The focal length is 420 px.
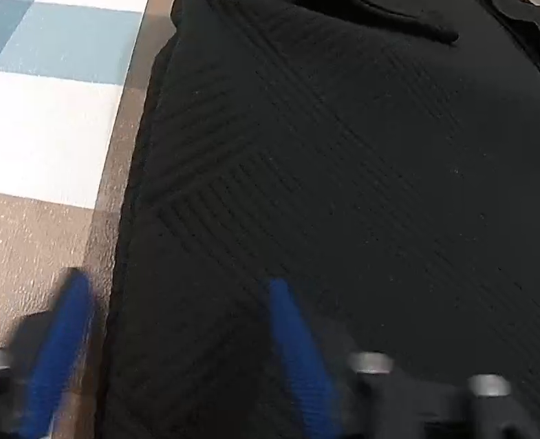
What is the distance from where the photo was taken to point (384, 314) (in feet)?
0.53

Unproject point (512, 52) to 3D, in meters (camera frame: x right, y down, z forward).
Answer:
(0.280, -0.169, 0.390)

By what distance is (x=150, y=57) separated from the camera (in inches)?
8.51

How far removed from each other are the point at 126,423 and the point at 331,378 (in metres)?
0.07

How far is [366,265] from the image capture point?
170 millimetres

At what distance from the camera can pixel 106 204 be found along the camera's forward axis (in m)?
0.16

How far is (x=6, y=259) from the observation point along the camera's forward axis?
0.14m

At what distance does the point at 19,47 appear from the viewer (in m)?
0.19

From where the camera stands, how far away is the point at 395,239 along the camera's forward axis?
0.18m

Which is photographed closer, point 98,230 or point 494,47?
point 98,230

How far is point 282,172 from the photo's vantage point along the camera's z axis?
0.17 meters

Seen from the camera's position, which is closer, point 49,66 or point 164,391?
point 164,391

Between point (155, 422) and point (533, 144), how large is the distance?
286 mm

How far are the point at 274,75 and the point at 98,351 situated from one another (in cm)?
14.0

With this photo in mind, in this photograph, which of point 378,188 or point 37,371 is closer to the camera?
point 37,371

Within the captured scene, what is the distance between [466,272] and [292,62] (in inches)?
5.17

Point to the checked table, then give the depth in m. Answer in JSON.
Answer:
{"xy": [26, 124], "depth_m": 0.168}

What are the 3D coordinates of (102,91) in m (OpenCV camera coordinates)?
(-0.082, -0.064, 0.193)
